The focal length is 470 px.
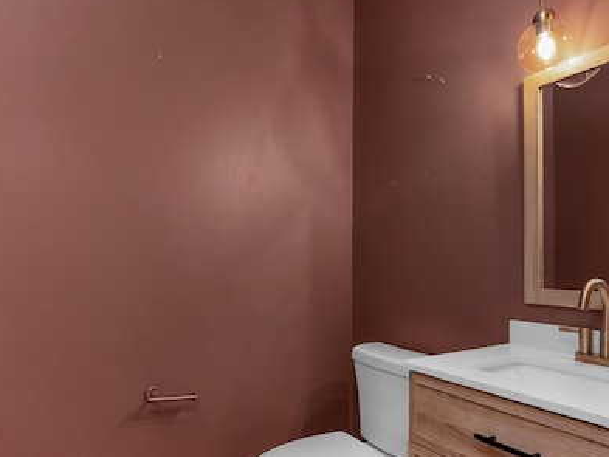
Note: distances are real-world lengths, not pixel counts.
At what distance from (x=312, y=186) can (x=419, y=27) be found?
783 millimetres

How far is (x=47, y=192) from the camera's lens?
5.32 ft

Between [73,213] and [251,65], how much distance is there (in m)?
0.93

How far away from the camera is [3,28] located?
5.21ft

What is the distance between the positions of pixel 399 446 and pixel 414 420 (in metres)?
0.40

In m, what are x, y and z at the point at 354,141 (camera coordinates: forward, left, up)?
(2.31, -0.24, 0.41)

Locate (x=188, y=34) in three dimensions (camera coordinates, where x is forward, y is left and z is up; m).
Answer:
(1.91, 0.45, 0.75)

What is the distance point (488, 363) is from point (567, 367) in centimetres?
21

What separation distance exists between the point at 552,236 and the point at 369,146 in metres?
0.96

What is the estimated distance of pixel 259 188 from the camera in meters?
2.03

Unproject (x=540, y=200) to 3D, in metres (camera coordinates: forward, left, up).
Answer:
(1.50, -0.75, 0.08)

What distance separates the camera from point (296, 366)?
2.08m

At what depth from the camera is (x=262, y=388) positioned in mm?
1985

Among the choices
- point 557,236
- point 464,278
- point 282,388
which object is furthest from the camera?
point 282,388

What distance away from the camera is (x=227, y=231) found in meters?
1.95

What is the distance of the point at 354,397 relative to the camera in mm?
2215

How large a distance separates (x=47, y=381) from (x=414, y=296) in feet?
4.53

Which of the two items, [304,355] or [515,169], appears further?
[304,355]

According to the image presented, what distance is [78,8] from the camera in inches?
67.5

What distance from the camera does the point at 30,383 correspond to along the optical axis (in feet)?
5.10

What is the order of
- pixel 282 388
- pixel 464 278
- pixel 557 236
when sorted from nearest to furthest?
pixel 557 236 → pixel 464 278 → pixel 282 388

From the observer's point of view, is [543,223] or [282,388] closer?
[543,223]
